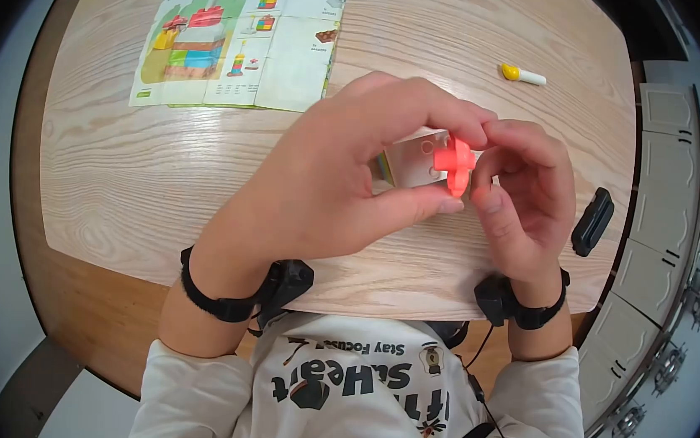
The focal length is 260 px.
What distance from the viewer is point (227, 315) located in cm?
17.6

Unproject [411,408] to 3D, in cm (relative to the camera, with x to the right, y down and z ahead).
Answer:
(6.2, 18.8, 20.3)

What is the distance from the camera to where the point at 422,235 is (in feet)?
0.832

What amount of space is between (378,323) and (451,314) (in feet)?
0.304

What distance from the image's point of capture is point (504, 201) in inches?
4.80

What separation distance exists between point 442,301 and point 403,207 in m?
0.196

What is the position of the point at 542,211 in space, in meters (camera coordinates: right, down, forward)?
(0.123, -0.007, 0.132)

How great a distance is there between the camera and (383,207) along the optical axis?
126 millimetres

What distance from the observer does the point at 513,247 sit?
0.436 ft

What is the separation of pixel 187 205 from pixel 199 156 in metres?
0.052

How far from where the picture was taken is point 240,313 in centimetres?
18.2

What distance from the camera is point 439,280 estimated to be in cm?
27.0

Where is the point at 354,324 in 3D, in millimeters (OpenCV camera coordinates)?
(6, 133, 309)

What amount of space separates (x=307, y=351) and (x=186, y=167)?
0.230 m

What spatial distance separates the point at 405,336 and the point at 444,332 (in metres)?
0.161

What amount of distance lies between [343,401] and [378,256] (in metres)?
0.147

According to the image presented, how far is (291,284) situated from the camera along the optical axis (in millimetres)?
201

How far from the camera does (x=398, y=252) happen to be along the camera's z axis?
0.847 ft
